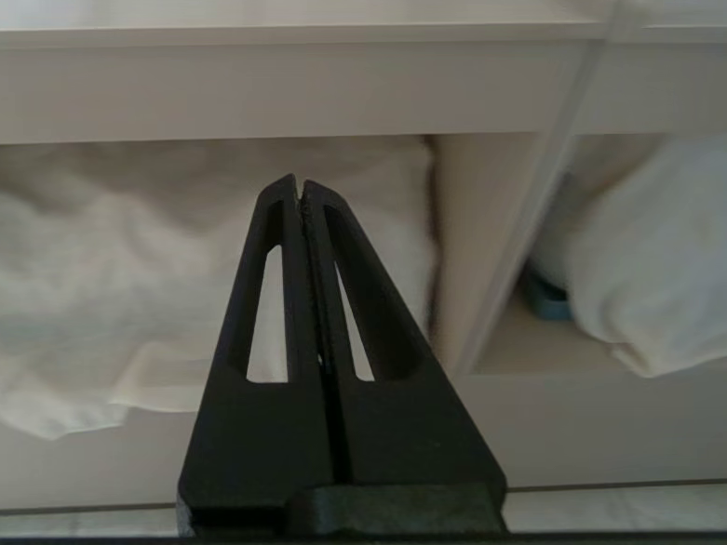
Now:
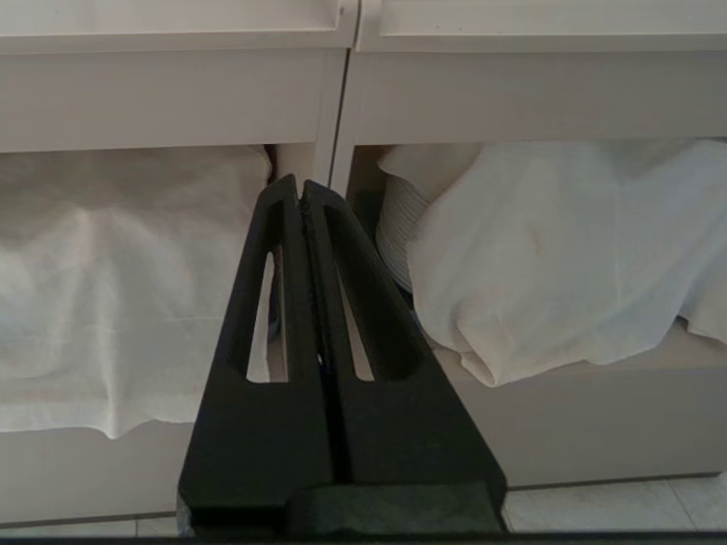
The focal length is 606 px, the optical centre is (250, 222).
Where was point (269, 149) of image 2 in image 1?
[431, 141]
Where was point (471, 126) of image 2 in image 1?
[696, 116]
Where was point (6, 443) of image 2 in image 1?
[166, 423]
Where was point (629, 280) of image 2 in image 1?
out of view
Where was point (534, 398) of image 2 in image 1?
[682, 391]
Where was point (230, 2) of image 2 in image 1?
out of view
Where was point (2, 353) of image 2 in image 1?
[171, 336]
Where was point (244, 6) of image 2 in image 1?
[494, 0]
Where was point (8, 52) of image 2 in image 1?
[286, 42]
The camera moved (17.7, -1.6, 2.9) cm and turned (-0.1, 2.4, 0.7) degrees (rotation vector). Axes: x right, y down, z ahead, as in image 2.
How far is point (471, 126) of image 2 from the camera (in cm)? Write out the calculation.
Match in image 1: (696, 116)
Lens distortion: small
Without the rotation = (696, 116) rotated by (0.1, -2.4, -0.7) degrees = (657, 113)
Shift in x = 657 - 471 = 186 px
Pixels from centre = 657 - 250 = 407 px
Depth = (focal length * move right - pixels from centre * move ahead) / shift = (606 * 17.7 - 407 * 2.9) / 186 = (10726.2 - 1180.3) / 186 = 9545.9 / 186 = 51.3 cm
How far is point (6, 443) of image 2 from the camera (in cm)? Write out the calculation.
Match in image 1: (166, 423)
Lens distortion: small
Without the rotation = (166, 423) rotated by (0.1, -2.4, -0.7) degrees = (142, 424)
Shift in x = 142 - 6 = 136 px
Pixels from centre = 142 - 250 = -108 px
Depth = (focal length * move right - pixels from centre * move ahead) / shift = (606 * 17.7 - (-108) * 2.9) / 136 = (10726.2 - (-313.2)) / 136 = 11039.4 / 136 = 81.2 cm
